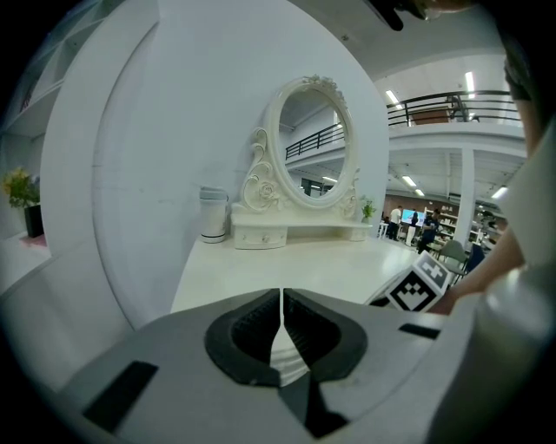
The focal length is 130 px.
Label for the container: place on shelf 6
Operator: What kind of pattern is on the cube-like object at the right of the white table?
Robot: Black and white square marker pattern
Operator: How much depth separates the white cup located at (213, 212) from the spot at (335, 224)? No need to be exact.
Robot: ~16 centimetres.
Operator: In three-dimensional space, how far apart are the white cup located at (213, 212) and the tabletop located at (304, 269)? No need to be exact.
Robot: ~32 centimetres.
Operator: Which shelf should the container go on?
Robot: Shelf 6
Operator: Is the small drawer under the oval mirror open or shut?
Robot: The small drawer is shut.
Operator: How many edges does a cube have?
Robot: 12 edges
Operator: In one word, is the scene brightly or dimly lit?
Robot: Brightly
